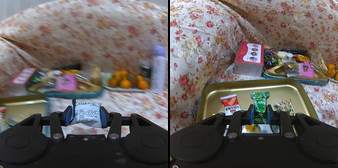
Next: the brown patterned packet at (x=286, y=105) or the green foil candy at (x=260, y=103), which is closer to the camera?
Answer: the green foil candy
Measure the gold tin box at (x=247, y=85) to the spot at pixel (x=264, y=44), straight line. Give it in inches.
Answer: 9.8 inches
Give the depth of the gold tin box at (x=247, y=85) relative to the camera. Give it in inches.
Answer: 11.8 inches
Taking depth into account, what's the distance between the green foil candy at (x=260, y=103) and the brown patterned packet at (x=286, y=105) in inches?
Answer: 5.1 inches
If you stretched a string from the spot at pixel (x=277, y=101) straight to the spot at pixel (x=307, y=130), how long would it be in inches?
Answer: 8.9 inches
Depth check: which is nearer the camera, the spot at pixel (x=307, y=130) or the spot at pixel (x=277, y=101)?
Answer: the spot at pixel (x=307, y=130)
Distance of the spot at pixel (x=301, y=29) from the lens in inches?
Answer: 12.9 inches
What's the camera depth reading for the spot at pixel (x=264, y=44) in inches?
Answer: 17.2 inches
